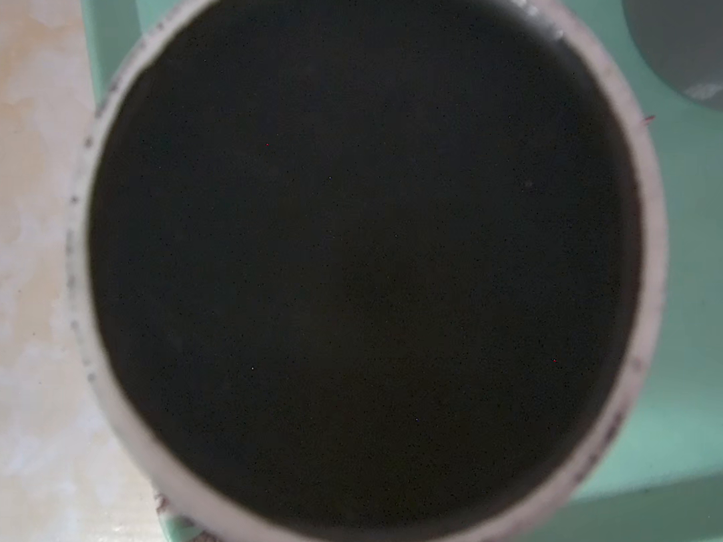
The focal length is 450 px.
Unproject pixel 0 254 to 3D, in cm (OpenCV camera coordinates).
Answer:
(-13.2, -0.6, 16.5)

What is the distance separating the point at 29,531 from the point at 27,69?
15.6 centimetres

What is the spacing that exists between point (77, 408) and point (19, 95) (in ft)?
0.362

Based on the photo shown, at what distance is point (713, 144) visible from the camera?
152 mm

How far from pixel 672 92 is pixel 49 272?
0.229 meters

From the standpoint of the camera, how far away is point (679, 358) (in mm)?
151

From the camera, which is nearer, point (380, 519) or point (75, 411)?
point (380, 519)

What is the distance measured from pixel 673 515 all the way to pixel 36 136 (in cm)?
25.0

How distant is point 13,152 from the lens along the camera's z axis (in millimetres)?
166

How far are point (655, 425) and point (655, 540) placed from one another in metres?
0.032

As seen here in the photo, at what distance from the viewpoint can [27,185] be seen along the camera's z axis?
6.51 inches

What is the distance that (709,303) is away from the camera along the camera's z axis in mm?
151

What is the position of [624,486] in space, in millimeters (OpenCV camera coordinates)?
(88, 67, 151)

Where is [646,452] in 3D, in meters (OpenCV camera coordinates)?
(0.096, 0.057, 0.151)

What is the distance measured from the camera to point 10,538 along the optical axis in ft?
0.534

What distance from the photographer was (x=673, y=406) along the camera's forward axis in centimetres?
15.1

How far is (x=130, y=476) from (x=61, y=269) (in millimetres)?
74

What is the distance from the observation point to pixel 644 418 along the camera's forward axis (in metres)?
0.151

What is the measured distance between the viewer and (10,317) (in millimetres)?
164

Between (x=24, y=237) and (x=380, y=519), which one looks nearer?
(x=380, y=519)
